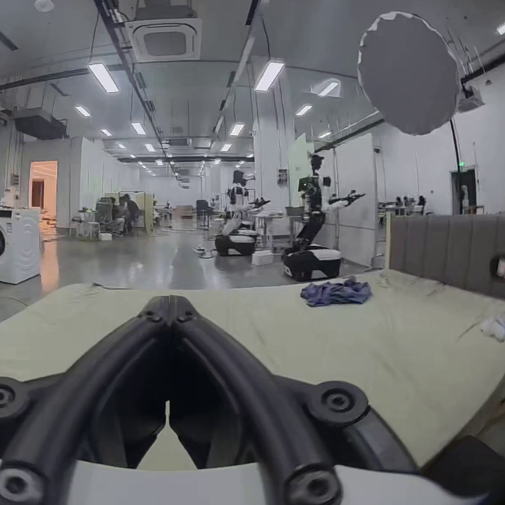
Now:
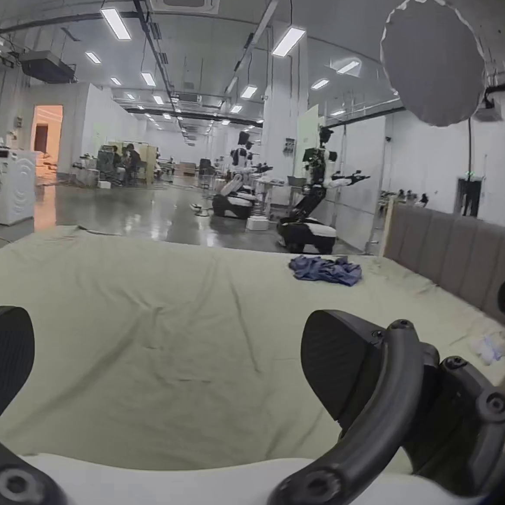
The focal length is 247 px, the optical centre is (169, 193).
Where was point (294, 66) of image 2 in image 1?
[277, 97]
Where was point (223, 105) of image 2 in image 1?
[213, 145]
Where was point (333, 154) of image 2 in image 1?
[326, 179]
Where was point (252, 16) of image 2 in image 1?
[232, 55]
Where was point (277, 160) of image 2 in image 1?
[273, 192]
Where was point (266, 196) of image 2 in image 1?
[267, 230]
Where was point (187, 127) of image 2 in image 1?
[180, 170]
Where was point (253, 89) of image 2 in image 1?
[241, 126]
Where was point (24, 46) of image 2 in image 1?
[16, 104]
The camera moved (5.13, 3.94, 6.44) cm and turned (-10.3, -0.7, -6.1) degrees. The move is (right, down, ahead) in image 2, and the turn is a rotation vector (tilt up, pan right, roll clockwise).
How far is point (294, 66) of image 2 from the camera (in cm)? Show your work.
Same point in image 1: (277, 97)
Lens distortion: too large to triangulate
Depth by eye ≈ 567.5 cm
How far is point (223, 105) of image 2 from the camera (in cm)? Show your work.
Same point in image 1: (213, 145)
Lens distortion: small
With the camera's turn undone = (213, 145) rotated by (10.3, 0.7, 6.1) degrees = (226, 102)
Disparity in x = 226 - 223 = 3 px, too small to triangulate
Depth by eye ≈ 817.6 cm
